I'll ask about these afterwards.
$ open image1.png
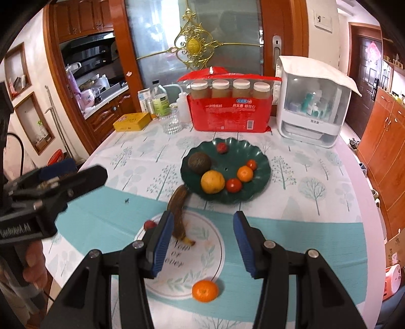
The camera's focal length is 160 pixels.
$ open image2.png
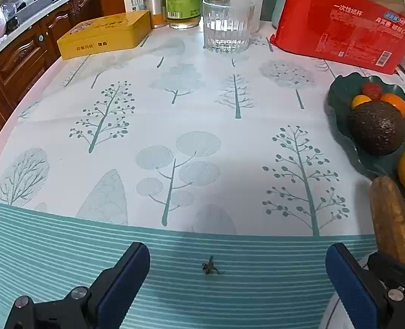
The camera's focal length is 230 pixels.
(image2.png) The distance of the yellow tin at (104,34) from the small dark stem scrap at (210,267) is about 16.5 inches.
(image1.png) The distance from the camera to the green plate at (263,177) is 14.6 inches.
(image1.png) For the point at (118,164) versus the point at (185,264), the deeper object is the point at (118,164).
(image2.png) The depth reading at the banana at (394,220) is 4.5 inches.
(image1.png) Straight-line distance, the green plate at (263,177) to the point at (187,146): 10.9 inches.
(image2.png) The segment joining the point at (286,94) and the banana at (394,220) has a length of 8.3 inches.
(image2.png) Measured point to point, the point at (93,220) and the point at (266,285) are 6.1 inches apart.
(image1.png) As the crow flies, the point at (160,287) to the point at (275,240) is 10.0 inches.
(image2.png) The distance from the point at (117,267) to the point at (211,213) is 4.3 inches.
